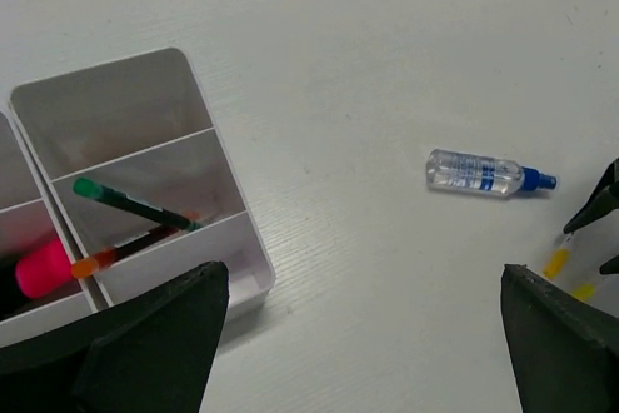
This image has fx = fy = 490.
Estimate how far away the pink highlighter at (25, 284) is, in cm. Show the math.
Physical span: about 2.6 cm
Edges: (13, 262), (34, 299)
Span in pixels = sqrt((34 - 13)^2 + (299 - 262)^2) = 43 px
Distance = focal length * physical span / span in pixels = 490 * 2.6 / 43 = 29.6 cm
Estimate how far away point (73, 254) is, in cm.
26.6
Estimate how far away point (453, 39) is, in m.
0.533
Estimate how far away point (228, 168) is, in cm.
30.7
